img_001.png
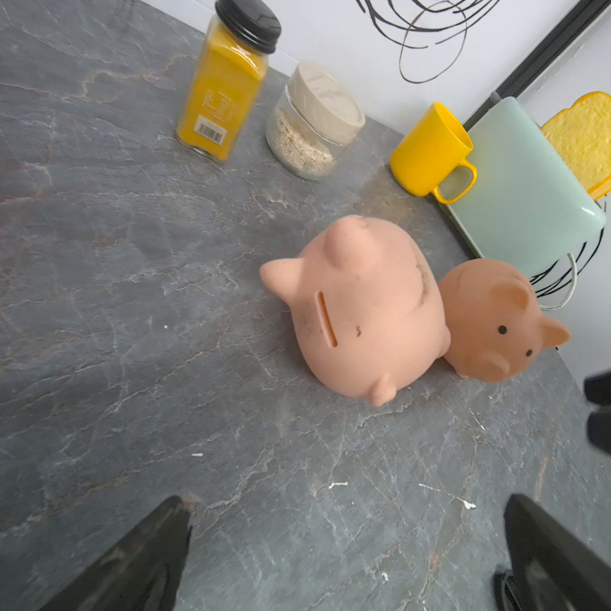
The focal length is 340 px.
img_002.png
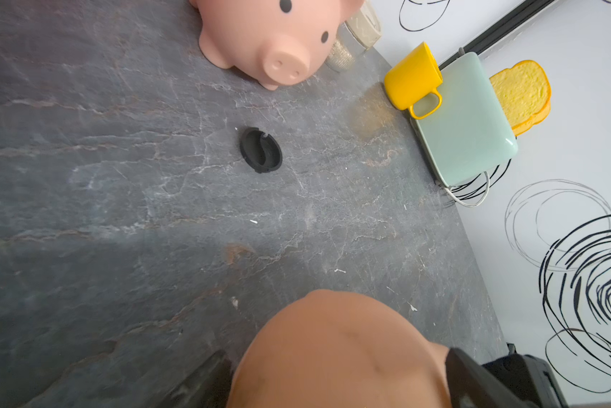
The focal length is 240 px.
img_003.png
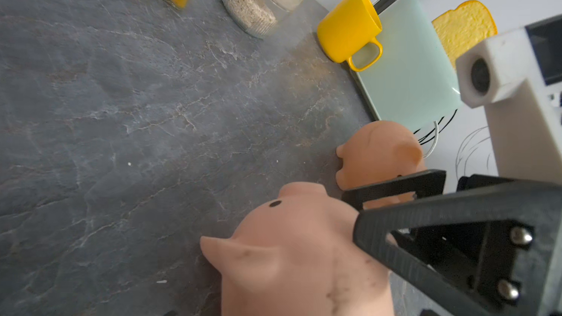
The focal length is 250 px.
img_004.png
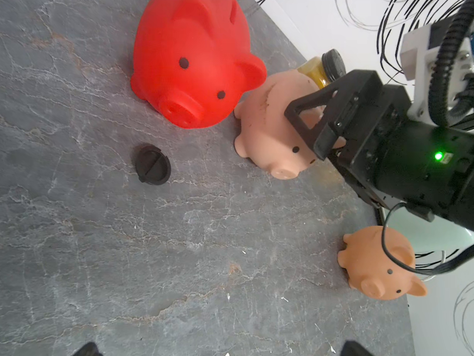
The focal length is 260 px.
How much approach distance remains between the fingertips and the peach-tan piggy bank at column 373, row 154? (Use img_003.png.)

Approximately 21.4 cm.

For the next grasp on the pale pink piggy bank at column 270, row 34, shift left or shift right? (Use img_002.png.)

Left.

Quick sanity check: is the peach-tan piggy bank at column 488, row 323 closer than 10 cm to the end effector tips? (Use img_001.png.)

No.

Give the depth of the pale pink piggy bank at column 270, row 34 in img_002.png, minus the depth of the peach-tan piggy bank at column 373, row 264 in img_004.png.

-24.9 cm.

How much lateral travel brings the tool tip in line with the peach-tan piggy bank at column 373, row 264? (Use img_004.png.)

Right: 24.2 cm.

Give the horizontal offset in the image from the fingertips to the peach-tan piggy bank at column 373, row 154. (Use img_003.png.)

Right: 8.9 cm.

